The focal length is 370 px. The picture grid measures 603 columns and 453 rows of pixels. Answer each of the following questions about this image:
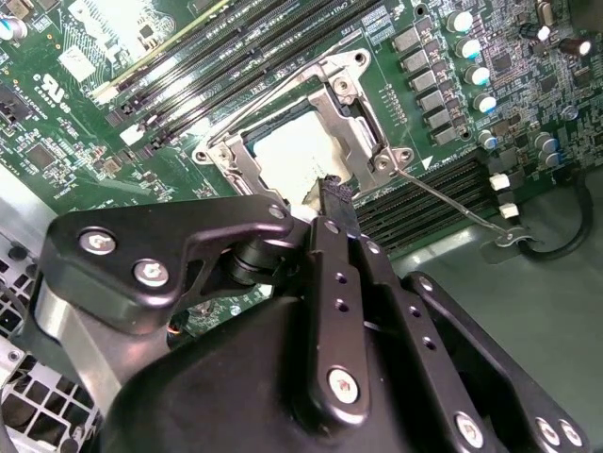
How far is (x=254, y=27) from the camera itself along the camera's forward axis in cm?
16.4

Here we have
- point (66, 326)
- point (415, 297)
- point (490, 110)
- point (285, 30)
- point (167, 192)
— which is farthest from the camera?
point (167, 192)

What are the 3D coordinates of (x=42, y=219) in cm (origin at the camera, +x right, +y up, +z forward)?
(-16.5, 0.3, 23.6)

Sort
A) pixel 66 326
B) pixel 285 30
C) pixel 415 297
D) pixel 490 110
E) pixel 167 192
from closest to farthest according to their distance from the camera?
pixel 66 326 → pixel 415 297 → pixel 285 30 → pixel 490 110 → pixel 167 192

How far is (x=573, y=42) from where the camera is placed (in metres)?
0.17

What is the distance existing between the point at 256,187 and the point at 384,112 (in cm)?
7.7

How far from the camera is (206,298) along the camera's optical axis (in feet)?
0.34

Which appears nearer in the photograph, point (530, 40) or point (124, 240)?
point (124, 240)

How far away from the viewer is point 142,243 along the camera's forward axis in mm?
76

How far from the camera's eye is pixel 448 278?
0.697 feet

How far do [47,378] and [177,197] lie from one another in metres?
0.14

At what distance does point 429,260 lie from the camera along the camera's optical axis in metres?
0.23

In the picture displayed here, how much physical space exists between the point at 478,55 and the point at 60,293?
0.19 meters

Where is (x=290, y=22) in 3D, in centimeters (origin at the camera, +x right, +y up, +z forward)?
(-0.4, 8.9, 16.3)

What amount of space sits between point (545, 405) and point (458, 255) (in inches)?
5.64

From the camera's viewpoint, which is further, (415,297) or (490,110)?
(490,110)

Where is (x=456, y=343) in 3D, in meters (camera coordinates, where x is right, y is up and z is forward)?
(0.043, -0.033, 0.103)

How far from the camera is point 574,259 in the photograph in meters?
0.18

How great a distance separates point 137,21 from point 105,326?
0.15m

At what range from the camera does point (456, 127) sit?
19.2 cm

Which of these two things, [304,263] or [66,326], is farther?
[304,263]

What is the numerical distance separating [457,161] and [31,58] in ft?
0.71

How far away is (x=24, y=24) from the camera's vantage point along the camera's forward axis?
164 millimetres
